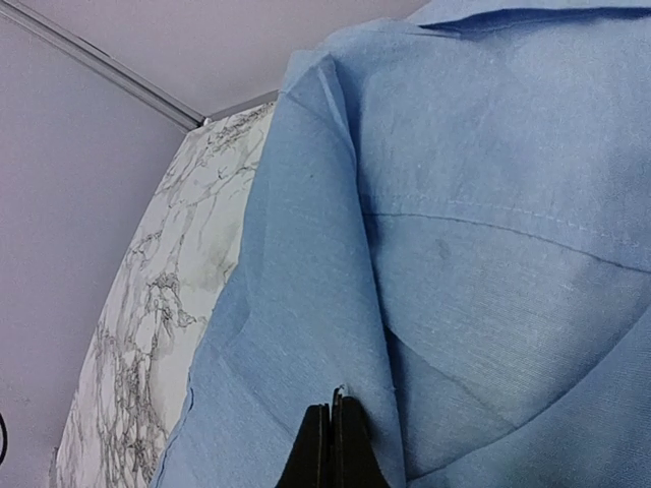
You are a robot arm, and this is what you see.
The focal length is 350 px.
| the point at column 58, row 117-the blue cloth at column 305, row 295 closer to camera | the blue cloth at column 305, row 295 |
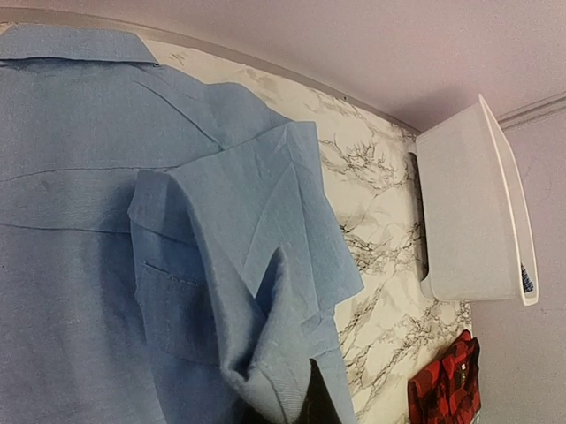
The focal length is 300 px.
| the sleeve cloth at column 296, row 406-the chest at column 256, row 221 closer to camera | the sleeve cloth |
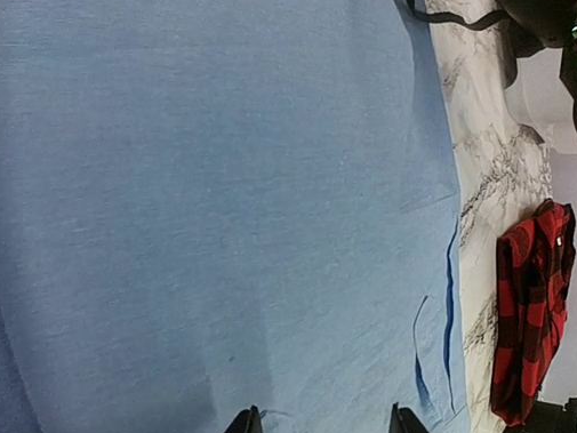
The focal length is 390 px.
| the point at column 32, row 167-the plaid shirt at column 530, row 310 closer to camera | the point at column 32, row 167 |
